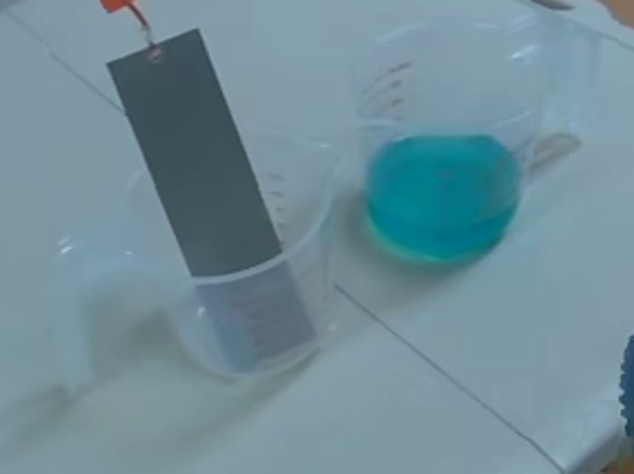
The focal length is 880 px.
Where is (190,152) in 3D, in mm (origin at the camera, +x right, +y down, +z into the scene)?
(-58, -38, 396)

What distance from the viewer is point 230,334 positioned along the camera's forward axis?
0.395 metres

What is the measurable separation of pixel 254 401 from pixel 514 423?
11.5 cm

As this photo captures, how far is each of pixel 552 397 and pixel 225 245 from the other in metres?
0.159

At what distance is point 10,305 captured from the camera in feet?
1.498

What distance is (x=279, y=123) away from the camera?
555 millimetres

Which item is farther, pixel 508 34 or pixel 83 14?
pixel 83 14

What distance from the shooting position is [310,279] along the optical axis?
0.403 metres

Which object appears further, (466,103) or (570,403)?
(466,103)

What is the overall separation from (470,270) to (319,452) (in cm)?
12.8

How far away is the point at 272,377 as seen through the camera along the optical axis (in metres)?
0.412

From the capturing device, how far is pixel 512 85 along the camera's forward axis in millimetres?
472

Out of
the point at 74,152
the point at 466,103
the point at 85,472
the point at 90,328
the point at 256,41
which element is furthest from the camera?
the point at 256,41

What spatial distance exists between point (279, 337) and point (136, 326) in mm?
82

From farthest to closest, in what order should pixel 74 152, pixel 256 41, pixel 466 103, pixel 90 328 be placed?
1. pixel 256 41
2. pixel 74 152
3. pixel 466 103
4. pixel 90 328

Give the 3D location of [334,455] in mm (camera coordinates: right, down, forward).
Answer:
(7, 95, 379)

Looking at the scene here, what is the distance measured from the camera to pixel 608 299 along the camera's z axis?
432 millimetres

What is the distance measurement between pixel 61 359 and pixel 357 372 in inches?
5.80

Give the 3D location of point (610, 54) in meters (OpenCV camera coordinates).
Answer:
(0.177, -0.110, 0.574)

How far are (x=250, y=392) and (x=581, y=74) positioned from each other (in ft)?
0.968

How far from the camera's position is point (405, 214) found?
44.6 cm

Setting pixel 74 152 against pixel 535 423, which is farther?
pixel 74 152

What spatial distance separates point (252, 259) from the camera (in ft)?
1.337
